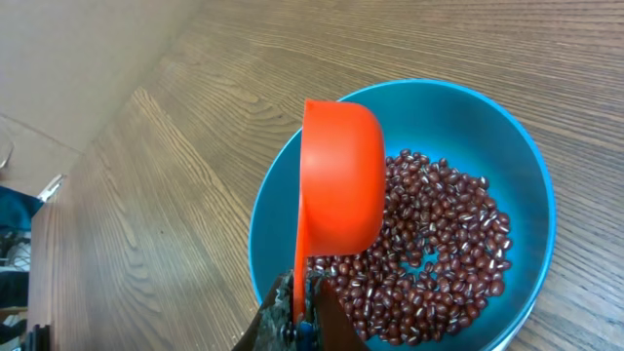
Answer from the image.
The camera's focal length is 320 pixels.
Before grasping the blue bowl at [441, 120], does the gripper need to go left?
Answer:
No.
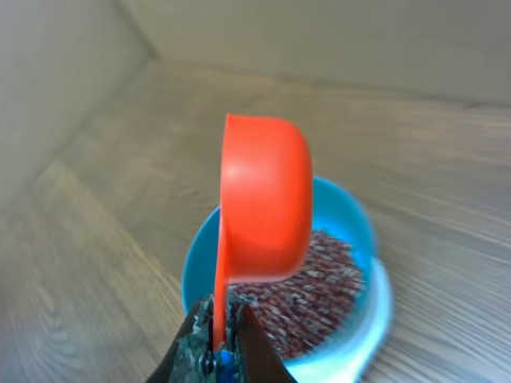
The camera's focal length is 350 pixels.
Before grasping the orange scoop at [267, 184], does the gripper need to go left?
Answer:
No.
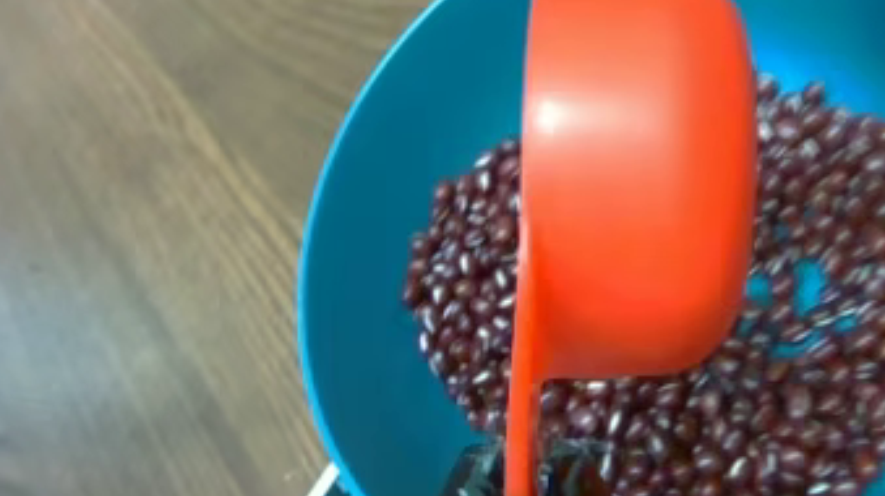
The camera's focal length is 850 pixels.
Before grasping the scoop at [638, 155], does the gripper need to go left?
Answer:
No.
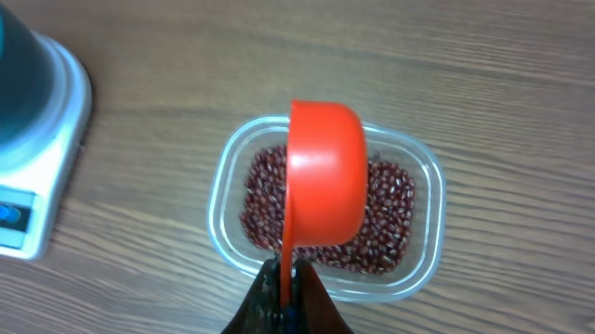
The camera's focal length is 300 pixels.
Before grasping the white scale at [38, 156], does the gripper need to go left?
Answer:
Yes.
